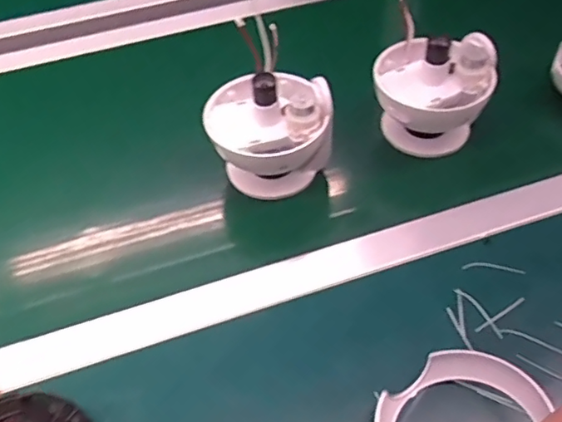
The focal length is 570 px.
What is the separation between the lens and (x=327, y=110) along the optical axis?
0.533 metres

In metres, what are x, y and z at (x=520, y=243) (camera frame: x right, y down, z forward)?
(0.224, 0.031, 0.532)

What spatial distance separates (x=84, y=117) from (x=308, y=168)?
16.21 inches

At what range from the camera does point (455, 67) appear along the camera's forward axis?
0.587 meters

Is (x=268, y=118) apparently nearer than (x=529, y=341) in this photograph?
No

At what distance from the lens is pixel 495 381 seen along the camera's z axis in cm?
42.6

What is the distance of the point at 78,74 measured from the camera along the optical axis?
2.607 feet

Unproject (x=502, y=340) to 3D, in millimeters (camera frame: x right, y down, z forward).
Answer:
(183, 107, 469)

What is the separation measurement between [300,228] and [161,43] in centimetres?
29.3

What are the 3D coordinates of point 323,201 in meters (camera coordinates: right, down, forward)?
(0.049, -0.011, 0.646)

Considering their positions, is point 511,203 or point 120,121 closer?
point 511,203

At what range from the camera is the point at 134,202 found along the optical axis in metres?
0.913

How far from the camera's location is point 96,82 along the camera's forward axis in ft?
2.624

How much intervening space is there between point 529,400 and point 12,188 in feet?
2.690

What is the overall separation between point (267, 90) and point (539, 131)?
0.432m

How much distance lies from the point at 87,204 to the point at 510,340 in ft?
2.266

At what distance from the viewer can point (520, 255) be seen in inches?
20.52

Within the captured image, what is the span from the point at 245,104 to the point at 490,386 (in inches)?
13.20

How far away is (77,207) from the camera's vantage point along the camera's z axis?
37.19 inches

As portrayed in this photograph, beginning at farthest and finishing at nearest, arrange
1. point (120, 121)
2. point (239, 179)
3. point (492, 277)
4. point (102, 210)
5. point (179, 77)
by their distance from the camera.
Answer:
point (102, 210), point (120, 121), point (179, 77), point (239, 179), point (492, 277)

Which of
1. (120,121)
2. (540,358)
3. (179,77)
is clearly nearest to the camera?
(540,358)

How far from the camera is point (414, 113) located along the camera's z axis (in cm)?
55.8

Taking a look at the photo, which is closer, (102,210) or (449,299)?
(449,299)
